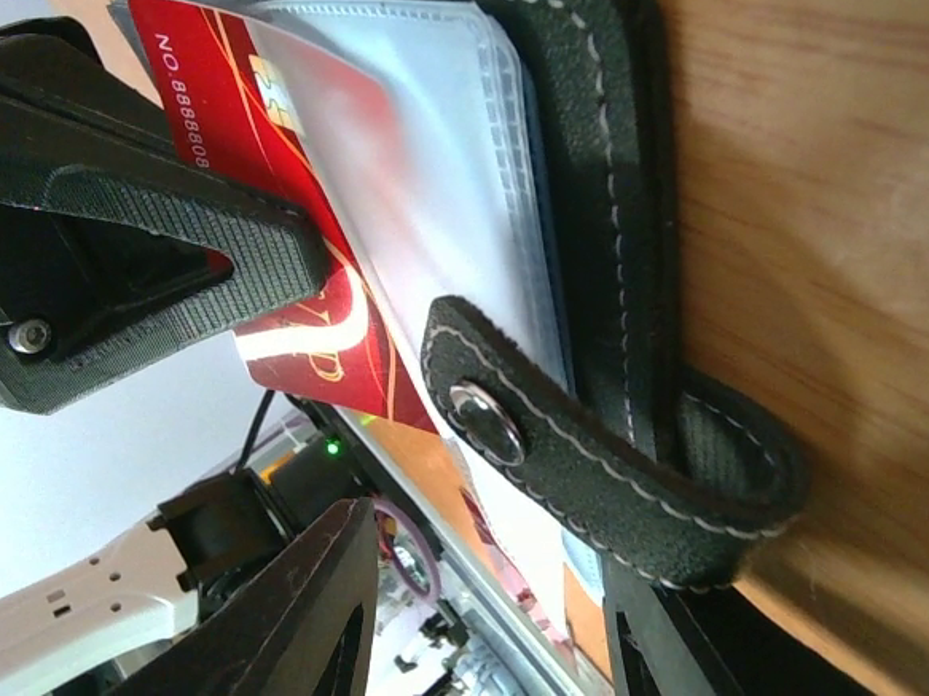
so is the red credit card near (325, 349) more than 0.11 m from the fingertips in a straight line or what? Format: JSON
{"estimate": false}

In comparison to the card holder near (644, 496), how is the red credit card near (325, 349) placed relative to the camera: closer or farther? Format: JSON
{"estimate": "farther"}

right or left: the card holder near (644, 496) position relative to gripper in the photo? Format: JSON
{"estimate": "right"}

